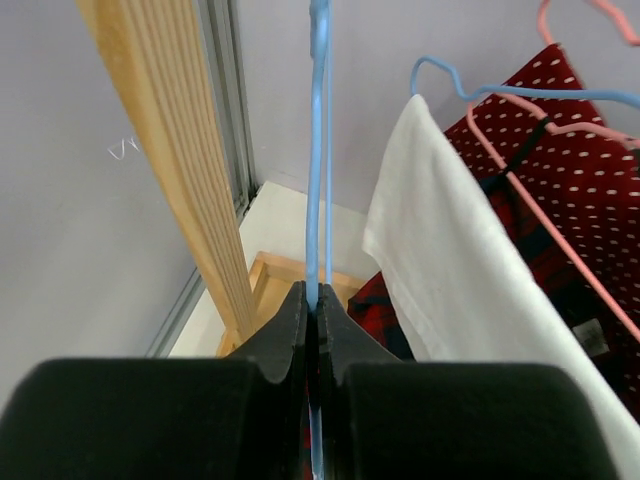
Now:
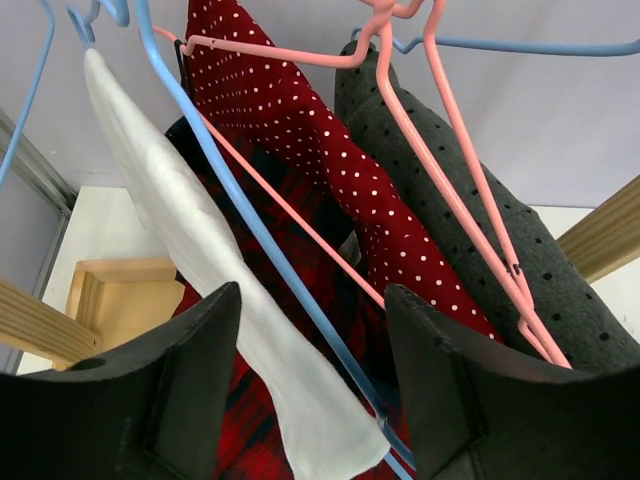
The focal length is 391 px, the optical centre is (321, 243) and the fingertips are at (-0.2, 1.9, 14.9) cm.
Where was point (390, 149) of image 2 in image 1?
out of view
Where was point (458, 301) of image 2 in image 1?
out of view
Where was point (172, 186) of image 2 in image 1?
[504, 252]
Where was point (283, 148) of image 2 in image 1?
[569, 228]
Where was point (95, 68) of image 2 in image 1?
[422, 114]
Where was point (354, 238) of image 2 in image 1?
[595, 326]
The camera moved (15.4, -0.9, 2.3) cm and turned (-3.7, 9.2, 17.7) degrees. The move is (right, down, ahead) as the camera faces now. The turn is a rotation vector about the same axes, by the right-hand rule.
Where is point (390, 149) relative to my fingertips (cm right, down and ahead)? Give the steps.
In image 1: out of view, so can't triangulate
Depth by eye ≈ 28.2 cm
Right of the camera = (x - centre x) * depth / focal length = (390 - 321) * 28.2 / 391 = 5.0 cm
Down from the camera = (y - centre y) * depth / focal length = (149 - 243) * 28.2 / 391 = -6.8 cm
From the fingertips = (right, down, depth) - fingertips = (5.0, -6.8, 28.2) - (-0.2, 1.9, 14.9) = (5.2, -8.7, 13.3) cm
Between the fingers? no
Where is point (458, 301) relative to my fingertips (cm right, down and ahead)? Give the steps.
In image 1: out of view, so can't triangulate
Depth by eye ≈ 22.9 cm
Right of the camera = (x - centre x) * depth / focal length = (458 - 321) * 22.9 / 391 = 8.0 cm
Down from the camera = (y - centre y) * depth / focal length = (301 - 243) * 22.9 / 391 = 3.4 cm
From the fingertips = (right, down, depth) - fingertips = (8.0, 3.4, 22.9) - (-0.2, 1.9, 14.9) = (8.2, 1.5, 8.0) cm
Between the fingers? no
